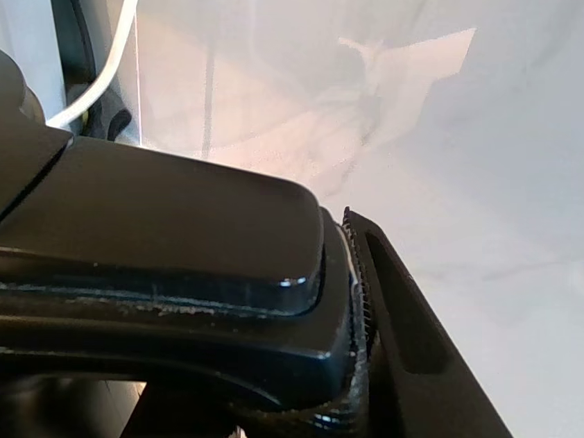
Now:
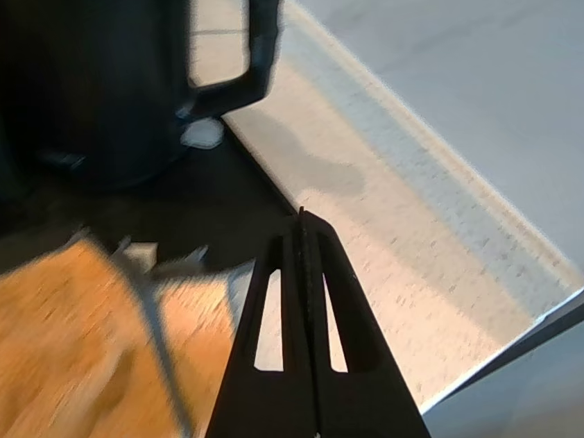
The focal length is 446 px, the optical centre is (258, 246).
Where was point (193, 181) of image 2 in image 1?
out of view
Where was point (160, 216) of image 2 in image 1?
out of view
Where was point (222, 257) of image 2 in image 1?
out of view
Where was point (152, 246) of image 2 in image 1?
out of view
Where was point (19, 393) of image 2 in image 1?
out of view
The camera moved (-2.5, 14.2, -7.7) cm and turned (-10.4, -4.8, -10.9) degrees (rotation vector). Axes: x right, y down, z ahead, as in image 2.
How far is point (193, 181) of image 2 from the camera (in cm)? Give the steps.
Match in image 1: out of view, so can't triangulate
Depth by eye: about 33.9 cm
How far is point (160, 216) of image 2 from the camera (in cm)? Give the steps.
Match in image 1: out of view, so can't triangulate
Depth by eye: about 31.5 cm
